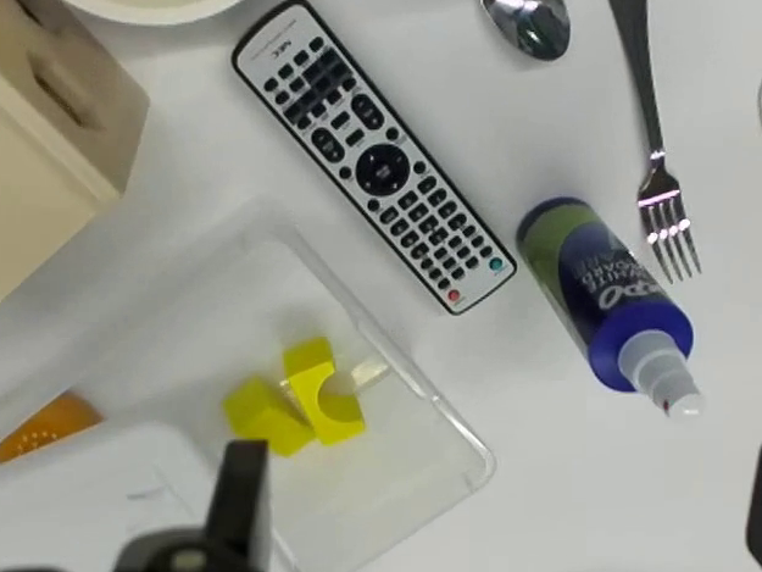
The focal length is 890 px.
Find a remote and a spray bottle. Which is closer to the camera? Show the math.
Remote: pixel (372, 156), depth: about 48.9 cm
Spray bottle: pixel (608, 296), depth: about 43.5 cm
Comparison: 43.5 < 48.9
Answer: spray bottle
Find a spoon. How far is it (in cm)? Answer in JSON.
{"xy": [526, 1], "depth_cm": 46.0}
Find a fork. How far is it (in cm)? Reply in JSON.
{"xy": [656, 162], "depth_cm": 52.7}
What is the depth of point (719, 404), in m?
0.637
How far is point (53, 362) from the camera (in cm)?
56.2
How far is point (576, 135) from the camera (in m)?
0.518
